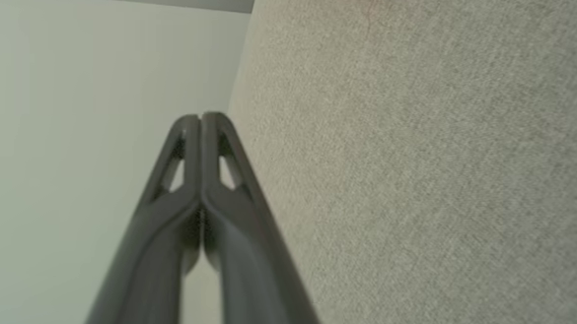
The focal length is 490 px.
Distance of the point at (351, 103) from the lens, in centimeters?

Around 27.4 centimetres.

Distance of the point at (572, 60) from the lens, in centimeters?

Around 17.0 centimetres.

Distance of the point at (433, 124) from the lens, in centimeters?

Around 22.3 centimetres.

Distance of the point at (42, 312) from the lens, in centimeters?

Around 105.7 centimetres.

